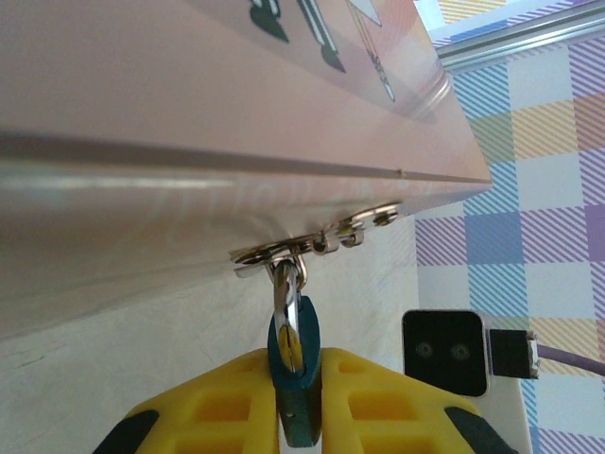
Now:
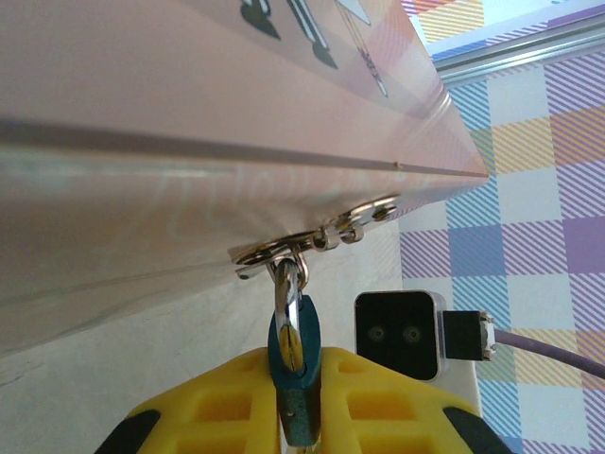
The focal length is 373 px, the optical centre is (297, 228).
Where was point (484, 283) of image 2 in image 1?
[501, 271]
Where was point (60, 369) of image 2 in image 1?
[84, 350]
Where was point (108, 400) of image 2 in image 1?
[130, 381]
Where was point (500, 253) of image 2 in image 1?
[518, 241]
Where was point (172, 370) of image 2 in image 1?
[192, 353]
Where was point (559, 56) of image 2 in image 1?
[584, 35]
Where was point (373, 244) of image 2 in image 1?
[389, 231]
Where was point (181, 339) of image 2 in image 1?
[200, 322]
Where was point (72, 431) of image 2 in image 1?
[96, 411]
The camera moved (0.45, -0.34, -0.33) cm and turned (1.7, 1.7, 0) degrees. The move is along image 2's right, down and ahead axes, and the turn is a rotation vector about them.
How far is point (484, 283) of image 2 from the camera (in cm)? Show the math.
Match in image 1: (501, 271)
Lens distortion: small
With the camera's turn undone = (501, 271) rotated by (-1.7, -1.7, 0) degrees = (488, 281)
Disparity in x = 488 - 484 = 4 px, too small to triangulate
Depth by eye ≈ 64.3 cm
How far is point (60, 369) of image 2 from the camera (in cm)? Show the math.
Match in image 1: (84, 350)
Lens distortion: small
With the camera's turn undone = (84, 350) rotated by (-1.7, -1.7, 0) degrees = (67, 365)
Disparity in x = 67 - 60 = 7 px, too small to triangulate
Depth by eye ≈ 14.7 cm
